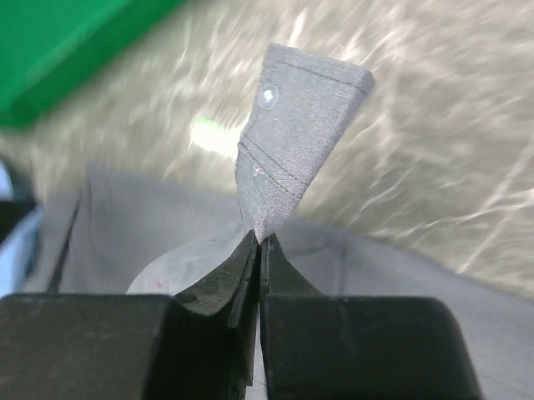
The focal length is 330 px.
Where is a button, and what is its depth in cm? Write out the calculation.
Pixel: (268, 99)
Opposite edges: (262, 108), (274, 85)
Apparent size = sqrt((274 - 262)^2 + (108 - 85)^2) = 26 px
True size: about 1.1 cm
Distance = focal length * true size / apparent size = 330 * 1.1 / 26 = 14.0 cm
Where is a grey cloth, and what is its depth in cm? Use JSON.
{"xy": [312, 95], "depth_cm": 13.0}
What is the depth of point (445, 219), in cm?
31.5
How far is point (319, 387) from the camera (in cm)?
2.9
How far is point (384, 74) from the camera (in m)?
0.329
